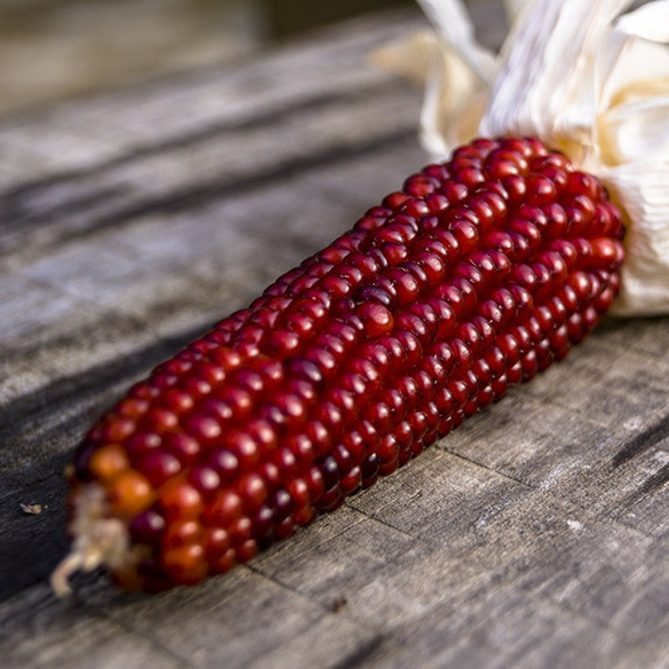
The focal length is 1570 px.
Estimate the corn cob at <347, 367>'s real width, not how big it looks in the image. A rough figure will do.
Answer: 4 cm
